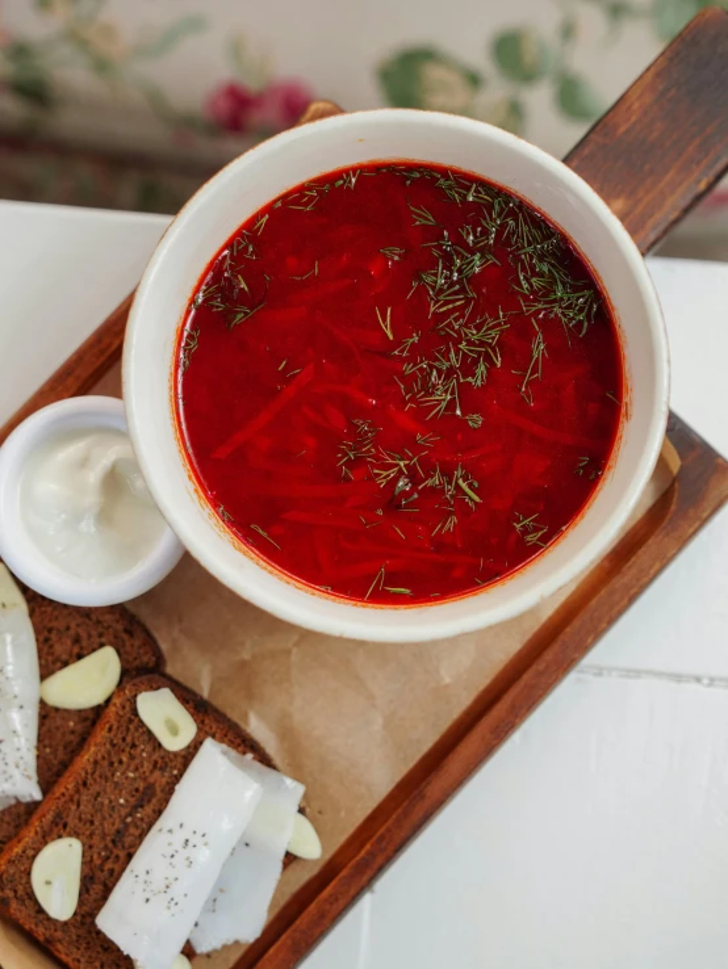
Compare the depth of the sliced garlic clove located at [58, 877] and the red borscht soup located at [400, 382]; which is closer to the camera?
The red borscht soup is closer.
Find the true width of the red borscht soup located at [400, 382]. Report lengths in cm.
It measures about 12.3 centimeters.
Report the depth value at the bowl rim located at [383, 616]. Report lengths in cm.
I'd estimate 37.8 centimeters.
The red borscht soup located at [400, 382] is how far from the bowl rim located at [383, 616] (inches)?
About 2.6 inches, straight-line.
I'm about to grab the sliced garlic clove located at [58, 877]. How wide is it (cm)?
I'd estimate 1.7 centimeters.
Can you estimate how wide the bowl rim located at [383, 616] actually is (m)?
Something like 0.145 meters.
